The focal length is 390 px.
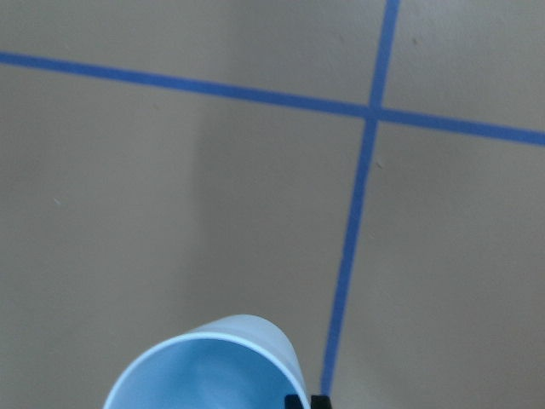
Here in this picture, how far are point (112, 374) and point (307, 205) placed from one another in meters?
0.229

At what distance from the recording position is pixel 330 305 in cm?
31.7

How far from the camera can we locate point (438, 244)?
0.304m

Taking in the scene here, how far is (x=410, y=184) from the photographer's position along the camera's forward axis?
0.305 m

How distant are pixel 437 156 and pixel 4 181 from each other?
1.216 feet

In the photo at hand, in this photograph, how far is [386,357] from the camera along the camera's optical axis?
31.4cm

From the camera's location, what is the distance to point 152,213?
1.097 feet

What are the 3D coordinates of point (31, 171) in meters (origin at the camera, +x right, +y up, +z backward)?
(-0.214, 0.028, -0.348)

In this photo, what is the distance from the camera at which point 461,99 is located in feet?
0.973

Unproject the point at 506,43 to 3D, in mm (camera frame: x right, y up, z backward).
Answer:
(173, 118, -290)

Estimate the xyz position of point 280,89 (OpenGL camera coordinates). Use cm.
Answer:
(0.6, 9.1, -31.5)

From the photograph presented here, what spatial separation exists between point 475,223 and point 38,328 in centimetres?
38.4

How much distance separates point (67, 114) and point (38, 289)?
0.519 ft

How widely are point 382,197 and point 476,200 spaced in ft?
0.228

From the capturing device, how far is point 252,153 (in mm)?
320

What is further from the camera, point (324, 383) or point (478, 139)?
point (324, 383)

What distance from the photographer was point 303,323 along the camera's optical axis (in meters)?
0.321

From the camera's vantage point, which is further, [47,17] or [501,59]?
[47,17]

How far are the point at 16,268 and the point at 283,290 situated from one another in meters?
0.244

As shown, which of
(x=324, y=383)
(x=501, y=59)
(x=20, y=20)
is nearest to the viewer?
(x=501, y=59)

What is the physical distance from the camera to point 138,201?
0.336 m

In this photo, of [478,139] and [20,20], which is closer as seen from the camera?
[478,139]

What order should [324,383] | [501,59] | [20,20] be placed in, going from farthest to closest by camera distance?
[20,20] > [324,383] > [501,59]
